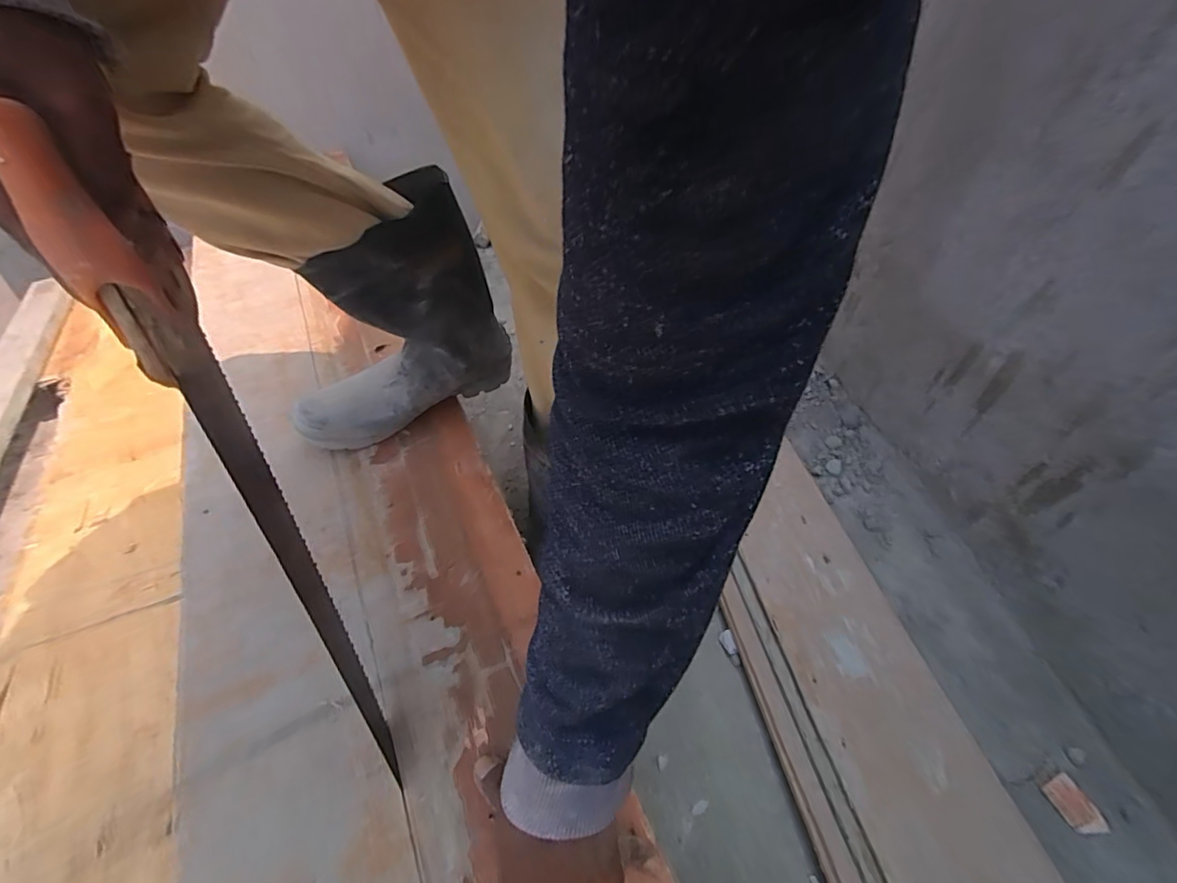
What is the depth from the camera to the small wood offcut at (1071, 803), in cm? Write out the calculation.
Opposite edges: (1051, 776), (1102, 834)
True size parallel to the image plane ≈ 7.8 cm
Apparent size = sqrt((1102 - 1051)^2 + (834 - 776)^2) = 77 px
Focal length ≈ 510 px
Distance from the camera = focal length * true size / apparent size = 510 * 7.8 / 77 = 51.7 cm
